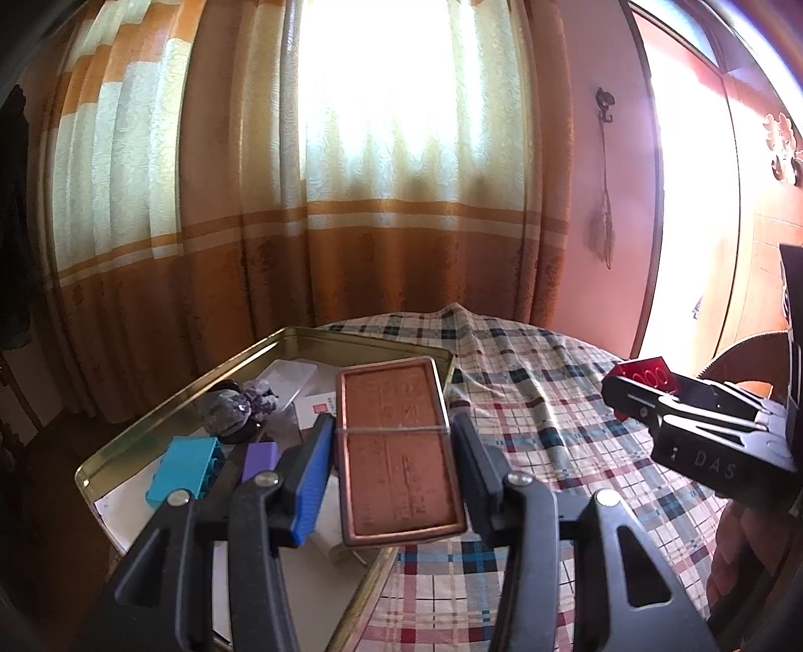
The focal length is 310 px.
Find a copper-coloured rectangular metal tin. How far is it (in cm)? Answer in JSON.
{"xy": [400, 490], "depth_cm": 9.4}
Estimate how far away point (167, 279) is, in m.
0.68
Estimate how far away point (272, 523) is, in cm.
6.4
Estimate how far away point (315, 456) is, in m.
0.09
